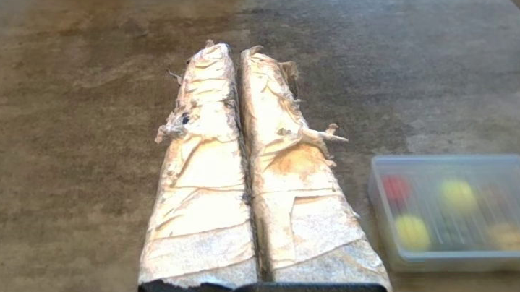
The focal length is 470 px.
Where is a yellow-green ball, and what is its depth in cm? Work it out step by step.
Pixel: (413, 235)
Opposite edges: (408, 214), (416, 250)
Size in pixels = sqrt((416 - 408)^2 + (250 - 214)^2) = 37 px
Actual size: about 5.6 cm
Depth = focal length * actual size / size in pixels = 470 * 5.6 / 37 = 71.1 cm
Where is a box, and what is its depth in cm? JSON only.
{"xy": [468, 215], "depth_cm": 79.5}
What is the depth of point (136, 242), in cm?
79.2
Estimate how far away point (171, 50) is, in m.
1.150
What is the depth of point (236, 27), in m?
1.203
